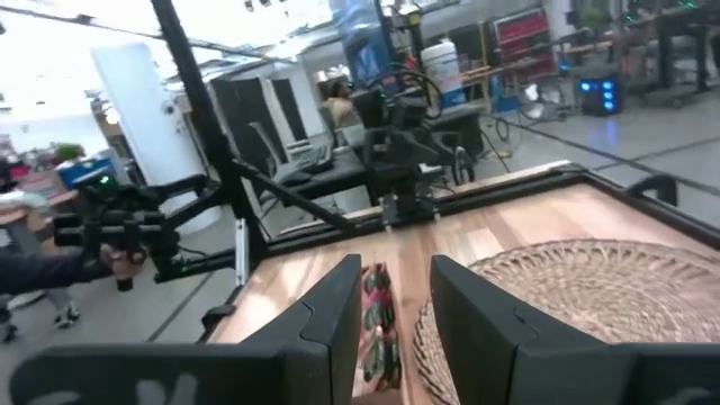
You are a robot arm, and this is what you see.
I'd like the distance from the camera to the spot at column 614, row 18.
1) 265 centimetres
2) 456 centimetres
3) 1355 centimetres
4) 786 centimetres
2)

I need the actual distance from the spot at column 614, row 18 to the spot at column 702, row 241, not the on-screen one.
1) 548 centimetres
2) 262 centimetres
1)

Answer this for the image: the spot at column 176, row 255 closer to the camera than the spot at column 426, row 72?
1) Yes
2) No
1)

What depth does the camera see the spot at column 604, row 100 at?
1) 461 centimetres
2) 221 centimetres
1)

